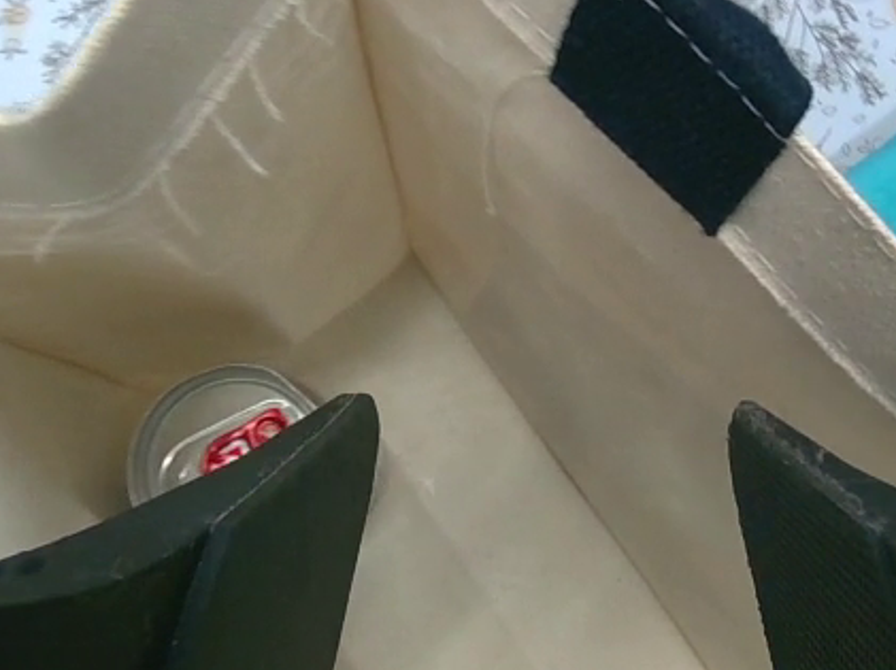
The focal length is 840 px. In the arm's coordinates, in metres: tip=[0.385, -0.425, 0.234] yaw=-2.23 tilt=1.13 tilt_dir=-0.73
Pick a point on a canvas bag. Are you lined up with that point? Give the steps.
Canvas bag: at (311, 98)
Going straight down, the gripper lands at: (487, 477)
Offset right in the image ≈ -0.050 m
Offset up in the image ≈ 0.075 m
Image right, in the arm's axes = (cos(yaw), sin(yaw)) = (cos(-2.23), sin(-2.23)) = (-0.612, -0.790)
Image up, in the arm's axes = (-sin(yaw), cos(yaw)) = (0.790, -0.612)
Move = offset right · image right + offset up · image up = -0.050 · (-0.612, -0.790) + 0.075 · (0.790, -0.612) = (0.090, -0.006) m
New position = tip + move = (0.385, -0.425) + (0.090, -0.006) = (0.475, -0.431) m
Distance to move = √(0.090² + (-0.006)²) = 0.090 m
Lined up (within 0.02 m)? 0.090 ≥ 0.02, so no
